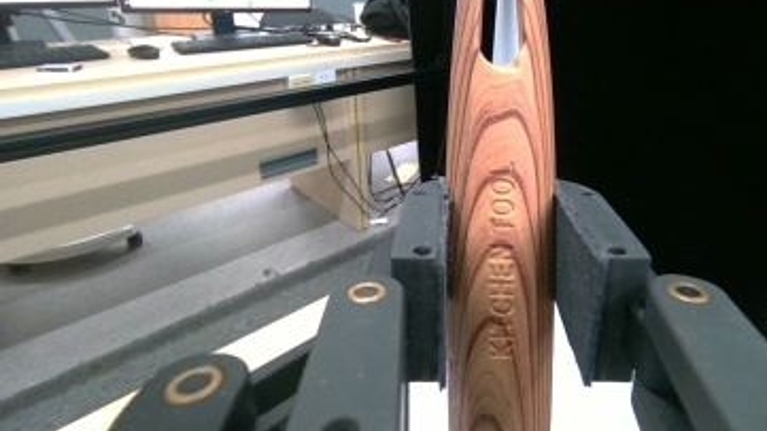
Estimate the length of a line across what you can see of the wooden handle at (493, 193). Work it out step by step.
Real size ≈ 2.0 cm
Opposite edges: (453, 193), (551, 193)
Size in the image = 551 − 453 = 98 px
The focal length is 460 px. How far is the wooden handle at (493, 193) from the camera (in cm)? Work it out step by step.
Depth = focal length × real size ÷ size in the image = 460 × 2.0 ÷ 98 = 9.4 cm
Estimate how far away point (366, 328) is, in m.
0.062
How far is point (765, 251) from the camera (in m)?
1.041
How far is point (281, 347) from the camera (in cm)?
53.8
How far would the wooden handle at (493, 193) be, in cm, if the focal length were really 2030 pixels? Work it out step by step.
Depth = focal length × real size ÷ size in the image = 2030 × 2.0 ÷ 98 = 41.4 cm
